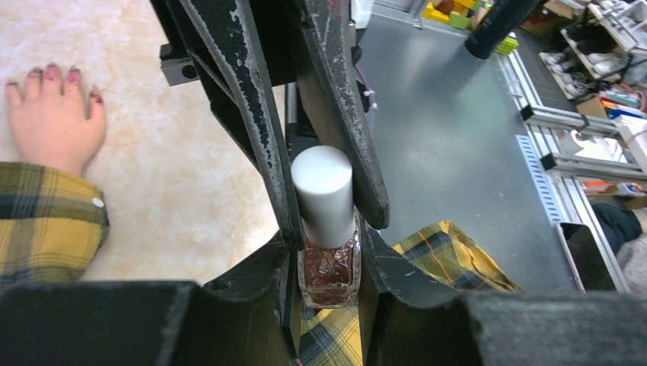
Compute the norm of the vector from the nail polish bottle at (329, 277) to the nails at (53, 67). (in cm) Number only.
49.1

The point at (262, 329) or the nails at (53, 67), farther from camera?
nails at (53, 67)

Tell me the distance from the viewpoint to the point at (220, 155). (in cm) Number only.
44.7

Can you tell how much farther the camera is from the point at (533, 34) than from the point at (377, 102) in cm? Number only.
224.4

Please estimate how far the point at (449, 158) lies from the point at (533, 34). (in cm) Number only.
301.5

Which of the nail polish bottle at (329, 277) or the point at (552, 104) is the shorter distance from the camera?
nail polish bottle at (329, 277)

Report the depth value at the point at (294, 269). (in cm) Number only.
10.3

